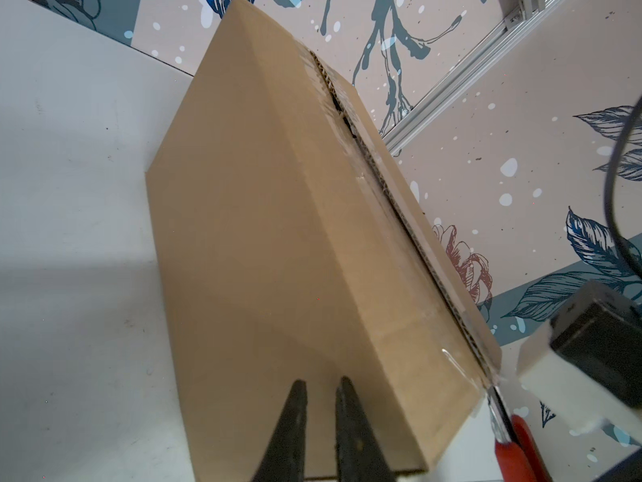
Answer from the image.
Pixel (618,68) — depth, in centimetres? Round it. roughly 45 centimeters
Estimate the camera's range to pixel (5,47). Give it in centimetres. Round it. roughly 22 centimeters
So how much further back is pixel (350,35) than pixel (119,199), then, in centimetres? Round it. roughly 24 centimeters
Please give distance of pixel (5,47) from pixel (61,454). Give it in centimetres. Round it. roughly 29 centimeters
